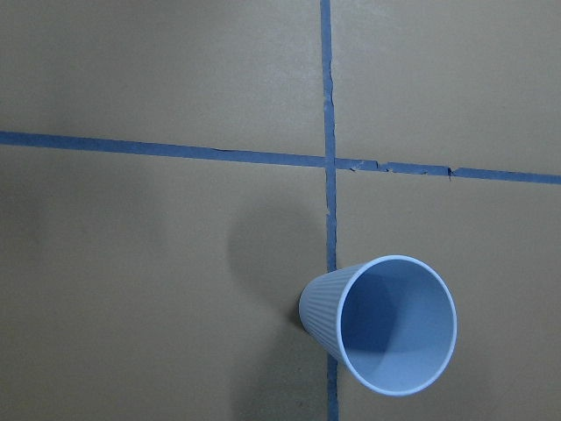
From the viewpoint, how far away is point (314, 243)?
13.89 inches

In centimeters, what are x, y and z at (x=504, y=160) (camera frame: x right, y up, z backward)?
(23.1, 5.4, -42.1)

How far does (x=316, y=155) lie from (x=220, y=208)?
9.9 centimetres

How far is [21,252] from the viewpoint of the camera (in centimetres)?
29.0

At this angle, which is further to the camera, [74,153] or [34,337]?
[74,153]

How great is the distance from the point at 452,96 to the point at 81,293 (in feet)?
1.255

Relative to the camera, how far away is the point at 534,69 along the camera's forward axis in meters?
0.449

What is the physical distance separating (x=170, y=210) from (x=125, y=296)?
0.072 meters

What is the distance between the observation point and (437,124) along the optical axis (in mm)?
404

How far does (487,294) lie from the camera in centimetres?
39.6

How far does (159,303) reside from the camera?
1.022 feet

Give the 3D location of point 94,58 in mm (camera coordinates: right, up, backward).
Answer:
(-147, 122, -321)

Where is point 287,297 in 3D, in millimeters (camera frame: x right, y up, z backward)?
(6, -71, -340)

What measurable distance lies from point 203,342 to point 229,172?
0.451 feet

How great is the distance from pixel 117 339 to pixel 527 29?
20.48 inches

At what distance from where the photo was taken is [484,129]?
0.419 metres

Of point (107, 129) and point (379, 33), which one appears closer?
point (107, 129)

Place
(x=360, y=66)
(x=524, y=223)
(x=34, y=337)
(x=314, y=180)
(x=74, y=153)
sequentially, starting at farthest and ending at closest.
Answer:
1. (x=524, y=223)
2. (x=360, y=66)
3. (x=314, y=180)
4. (x=74, y=153)
5. (x=34, y=337)

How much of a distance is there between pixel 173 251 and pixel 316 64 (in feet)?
0.689

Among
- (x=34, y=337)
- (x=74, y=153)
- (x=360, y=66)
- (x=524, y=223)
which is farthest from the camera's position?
(x=524, y=223)

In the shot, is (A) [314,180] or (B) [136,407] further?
(A) [314,180]

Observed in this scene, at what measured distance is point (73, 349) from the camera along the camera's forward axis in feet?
0.957

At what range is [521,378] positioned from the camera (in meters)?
0.395
